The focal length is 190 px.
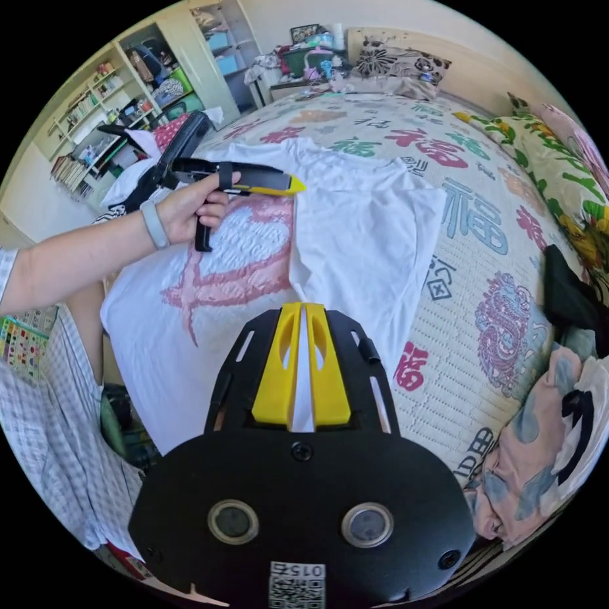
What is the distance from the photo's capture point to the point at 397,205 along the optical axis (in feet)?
0.756

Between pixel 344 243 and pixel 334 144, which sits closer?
pixel 344 243

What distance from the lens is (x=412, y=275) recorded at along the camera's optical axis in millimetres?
194

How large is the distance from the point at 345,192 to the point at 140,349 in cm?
43.6

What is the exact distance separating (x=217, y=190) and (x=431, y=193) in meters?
0.328

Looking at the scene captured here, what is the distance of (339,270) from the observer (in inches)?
8.40

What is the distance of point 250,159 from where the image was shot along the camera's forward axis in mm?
364

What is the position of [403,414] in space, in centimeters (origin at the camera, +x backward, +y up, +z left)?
(-14.9, -10.8, -9.9)

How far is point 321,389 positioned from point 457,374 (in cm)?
18.2

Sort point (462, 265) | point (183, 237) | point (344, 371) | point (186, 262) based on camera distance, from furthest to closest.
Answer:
point (186, 262), point (183, 237), point (462, 265), point (344, 371)

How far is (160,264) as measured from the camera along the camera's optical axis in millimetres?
294

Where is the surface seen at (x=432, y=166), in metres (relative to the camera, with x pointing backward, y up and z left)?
(-0.253, 0.273, -0.251)

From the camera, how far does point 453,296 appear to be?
0.578 ft

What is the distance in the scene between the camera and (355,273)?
0.209m

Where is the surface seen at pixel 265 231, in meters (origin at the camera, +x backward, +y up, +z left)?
(-0.255, 0.107, 0.057)

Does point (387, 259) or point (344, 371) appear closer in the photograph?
point (344, 371)

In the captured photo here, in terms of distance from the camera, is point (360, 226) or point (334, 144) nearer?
point (360, 226)

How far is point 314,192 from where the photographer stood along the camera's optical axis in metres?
0.265

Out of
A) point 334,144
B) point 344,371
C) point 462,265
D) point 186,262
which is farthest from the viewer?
point 334,144

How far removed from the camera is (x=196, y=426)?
0.181 metres

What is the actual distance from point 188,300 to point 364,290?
242mm

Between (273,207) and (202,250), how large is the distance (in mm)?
129

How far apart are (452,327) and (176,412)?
0.362m
